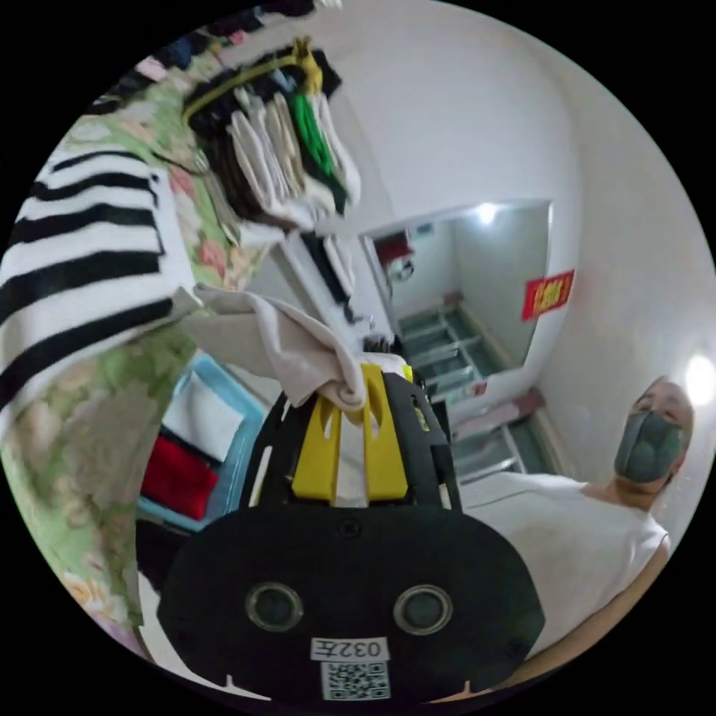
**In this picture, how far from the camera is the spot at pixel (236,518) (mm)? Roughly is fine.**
45 millimeters

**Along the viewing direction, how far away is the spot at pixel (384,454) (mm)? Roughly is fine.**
73 millimeters

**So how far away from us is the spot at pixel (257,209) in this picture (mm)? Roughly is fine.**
320 millimeters

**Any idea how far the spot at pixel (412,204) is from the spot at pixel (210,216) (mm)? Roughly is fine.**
1188 millimeters

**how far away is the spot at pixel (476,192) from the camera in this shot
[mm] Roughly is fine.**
918 millimeters

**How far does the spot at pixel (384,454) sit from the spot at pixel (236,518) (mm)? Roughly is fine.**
54 millimeters

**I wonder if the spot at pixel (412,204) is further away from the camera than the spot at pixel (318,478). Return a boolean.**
true

